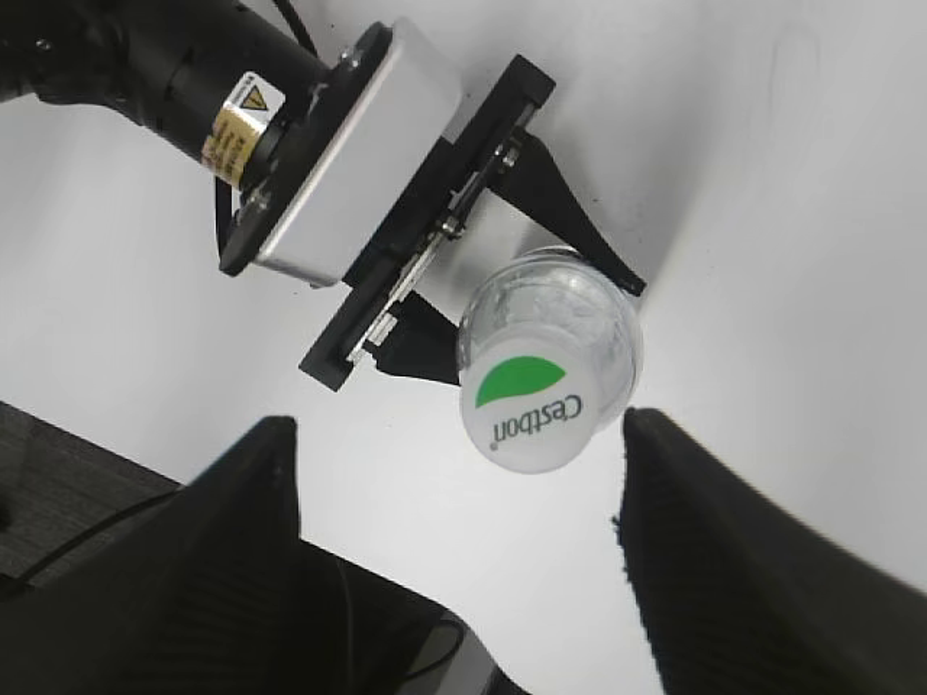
**Question:** How far should the jaws open to grab the white cap?
**Answer:** 30 millimeters

